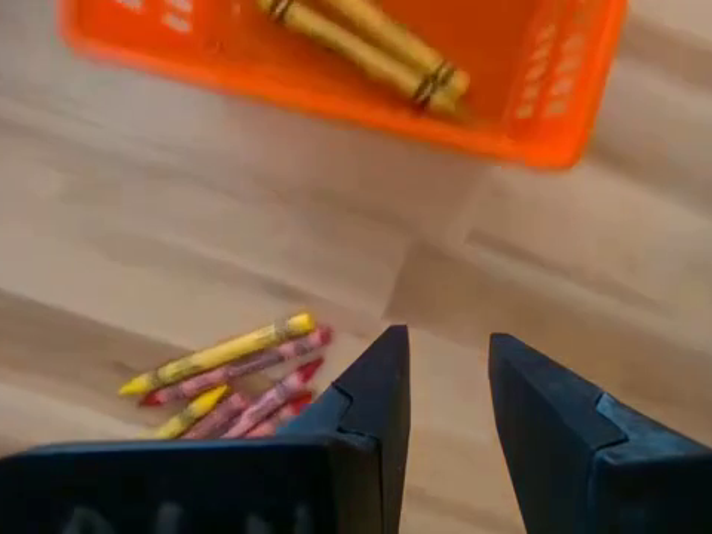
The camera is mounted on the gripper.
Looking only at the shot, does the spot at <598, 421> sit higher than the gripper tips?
No
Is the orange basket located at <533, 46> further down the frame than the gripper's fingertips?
No
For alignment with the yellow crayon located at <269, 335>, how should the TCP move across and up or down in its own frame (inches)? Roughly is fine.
3 in to the left, 2 in down
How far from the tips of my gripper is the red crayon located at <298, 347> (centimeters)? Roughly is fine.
About 12 cm
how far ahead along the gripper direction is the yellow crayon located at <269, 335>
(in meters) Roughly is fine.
About 0.09 m
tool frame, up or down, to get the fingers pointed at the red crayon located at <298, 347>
Down
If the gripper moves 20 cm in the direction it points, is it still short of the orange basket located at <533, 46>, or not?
No
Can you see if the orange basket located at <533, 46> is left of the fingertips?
No
